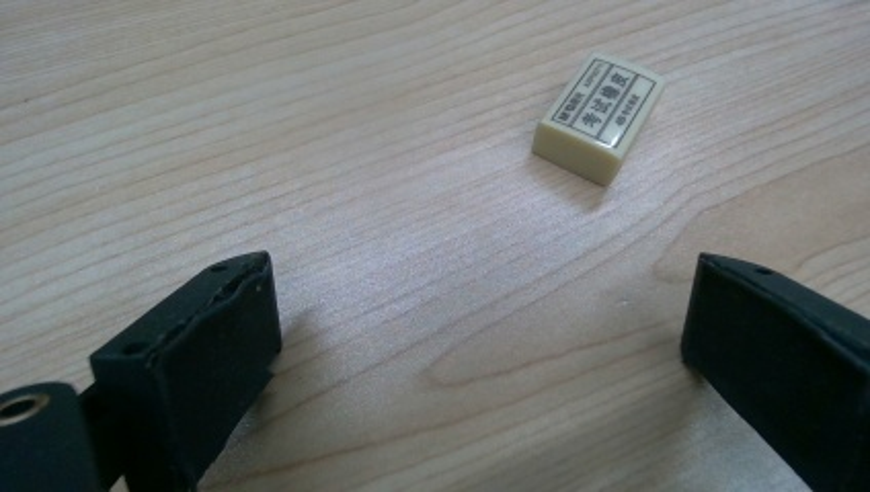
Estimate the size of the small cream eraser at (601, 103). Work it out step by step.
Actual span ≈ 3.4 cm
Edge pixels: (566, 168), (624, 62)
Span in pixels = √((624 − 566)² + (168 − 62)²) = 121 px
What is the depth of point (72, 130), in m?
0.128
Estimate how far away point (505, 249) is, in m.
0.110
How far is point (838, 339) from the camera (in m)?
0.060
